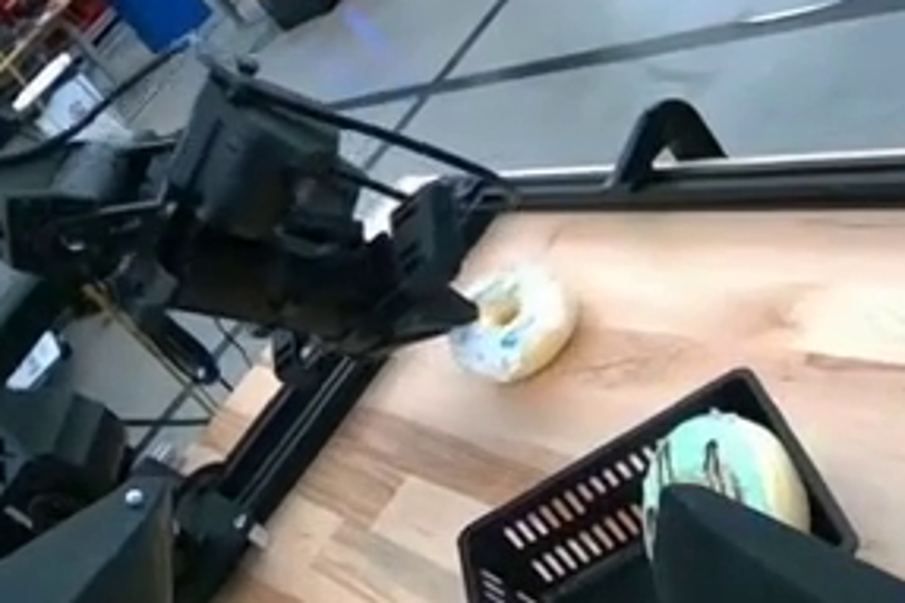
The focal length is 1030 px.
**need width of the donut
No need to be exact.**
60 mm wide.

**What depth does the camera see the donut at? No need to be exact.**
It's 644 mm away.

